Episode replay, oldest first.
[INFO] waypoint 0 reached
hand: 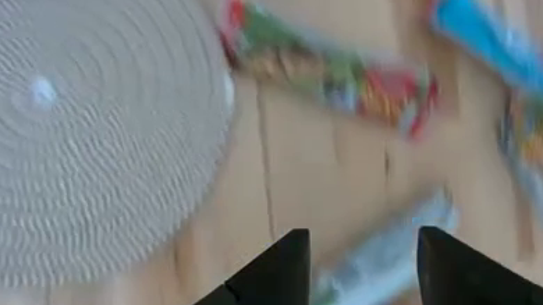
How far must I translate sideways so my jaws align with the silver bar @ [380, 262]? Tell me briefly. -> For the silver bar @ [380, 262]: 2.0 centimeters right.
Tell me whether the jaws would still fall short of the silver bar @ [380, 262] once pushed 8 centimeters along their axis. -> yes
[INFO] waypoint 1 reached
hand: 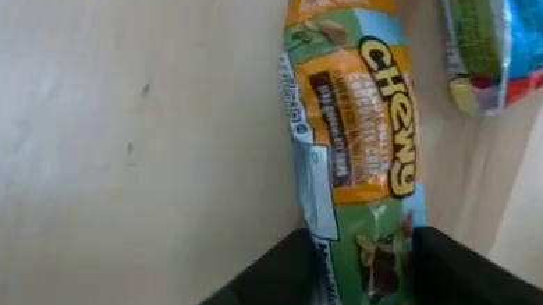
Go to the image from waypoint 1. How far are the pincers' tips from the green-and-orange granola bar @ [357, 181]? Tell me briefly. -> That's about 3.1 centimeters.
